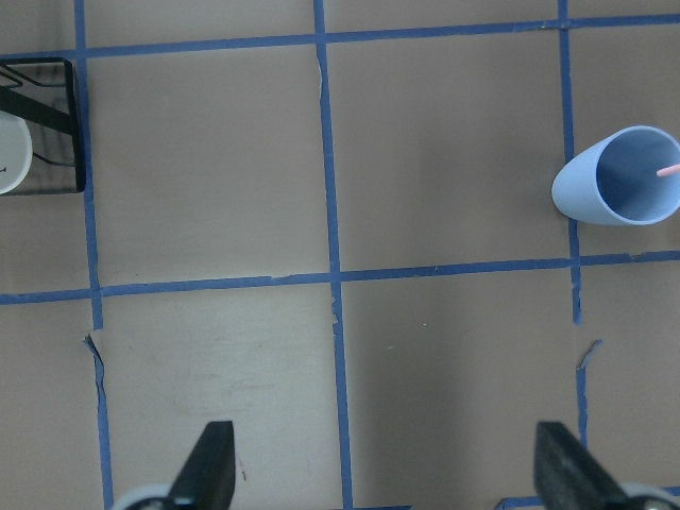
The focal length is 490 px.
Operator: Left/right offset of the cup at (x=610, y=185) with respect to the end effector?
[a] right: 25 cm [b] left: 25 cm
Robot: a
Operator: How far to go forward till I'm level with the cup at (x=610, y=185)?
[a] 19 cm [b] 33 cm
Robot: b
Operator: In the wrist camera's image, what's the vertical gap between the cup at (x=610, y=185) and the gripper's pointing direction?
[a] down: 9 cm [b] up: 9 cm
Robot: b
